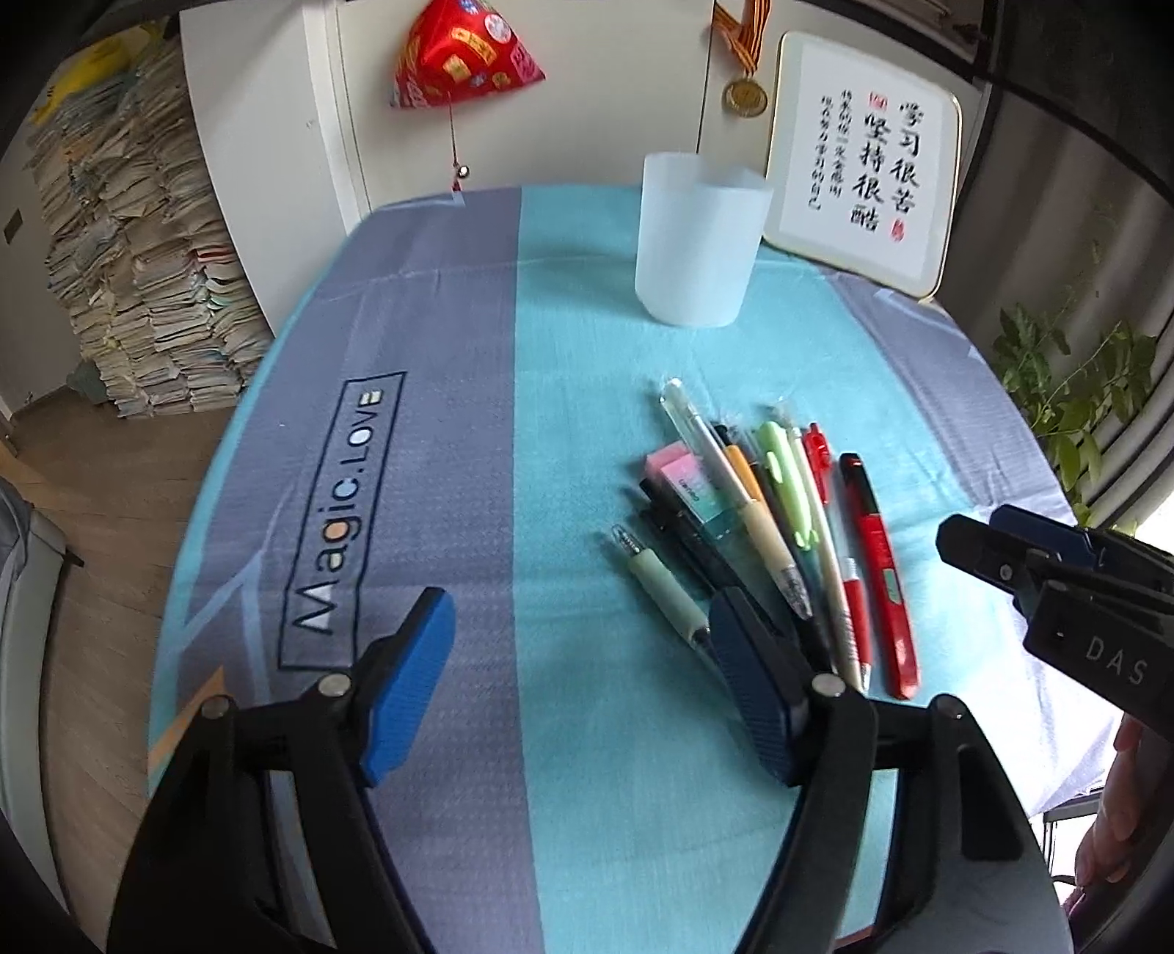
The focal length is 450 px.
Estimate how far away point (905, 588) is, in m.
0.17
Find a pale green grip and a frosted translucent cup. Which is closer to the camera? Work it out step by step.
Pale green grip: pixel (679, 607), depth ≈ 15.6 cm
Frosted translucent cup: pixel (703, 213), depth ≈ 19.6 cm
Comparison: 15.6 < 19.6
Closer: pale green grip
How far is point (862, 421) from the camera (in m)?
0.23
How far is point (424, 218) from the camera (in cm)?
36.1
